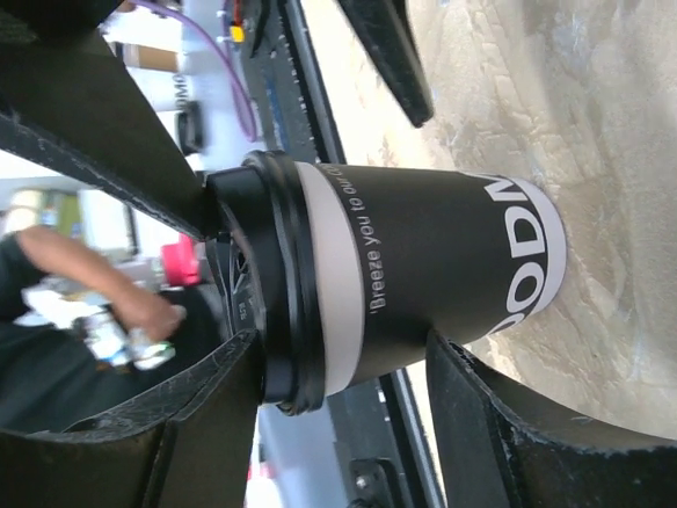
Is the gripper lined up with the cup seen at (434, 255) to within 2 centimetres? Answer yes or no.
no

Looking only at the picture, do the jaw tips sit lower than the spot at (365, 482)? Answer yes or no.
No.

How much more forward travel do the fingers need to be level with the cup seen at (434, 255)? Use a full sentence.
Depth-wise, along the approach, the cup seen at (434, 255) lies in front of the fingers by 1.2 centimetres.

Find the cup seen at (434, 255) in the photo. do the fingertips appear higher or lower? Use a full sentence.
In the photo, the fingertips appear lower than the cup seen at (434, 255).

